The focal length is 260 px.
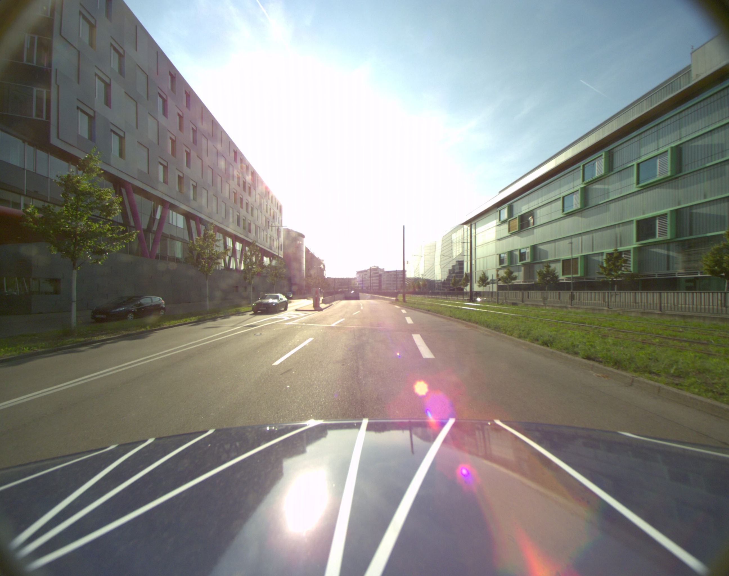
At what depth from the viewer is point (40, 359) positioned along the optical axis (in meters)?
6.76

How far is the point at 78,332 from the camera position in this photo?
9.49 metres

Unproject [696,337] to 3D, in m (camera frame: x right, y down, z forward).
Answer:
(9.74, 1.38, 7.54)

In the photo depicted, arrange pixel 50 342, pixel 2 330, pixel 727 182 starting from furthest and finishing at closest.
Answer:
pixel 727 182 → pixel 2 330 → pixel 50 342

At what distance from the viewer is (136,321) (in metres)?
14.1

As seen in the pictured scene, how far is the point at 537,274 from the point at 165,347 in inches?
2330

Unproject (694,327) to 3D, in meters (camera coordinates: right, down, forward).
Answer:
(12.30, 1.37, 9.59)

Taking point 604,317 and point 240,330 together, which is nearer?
point 240,330

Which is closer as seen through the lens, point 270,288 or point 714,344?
point 714,344

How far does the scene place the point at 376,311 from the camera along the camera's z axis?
16.7 m

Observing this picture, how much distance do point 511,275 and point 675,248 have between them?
75.5 ft

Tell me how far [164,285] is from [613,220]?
58.3 metres

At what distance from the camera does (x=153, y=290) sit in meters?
26.8

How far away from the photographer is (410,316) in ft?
43.3

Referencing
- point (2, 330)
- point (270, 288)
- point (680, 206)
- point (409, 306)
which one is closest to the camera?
point (2, 330)

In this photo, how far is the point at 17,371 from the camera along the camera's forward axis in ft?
18.9

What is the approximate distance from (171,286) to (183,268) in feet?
10.5

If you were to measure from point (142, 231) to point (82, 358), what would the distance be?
82.5 feet

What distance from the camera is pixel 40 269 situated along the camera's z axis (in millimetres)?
17025

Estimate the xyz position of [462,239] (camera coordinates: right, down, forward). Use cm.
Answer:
(1174, -629, 3122)

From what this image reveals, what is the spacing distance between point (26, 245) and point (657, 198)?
2337 inches

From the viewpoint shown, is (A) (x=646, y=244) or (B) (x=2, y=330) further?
(A) (x=646, y=244)

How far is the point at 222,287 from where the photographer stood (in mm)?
41108
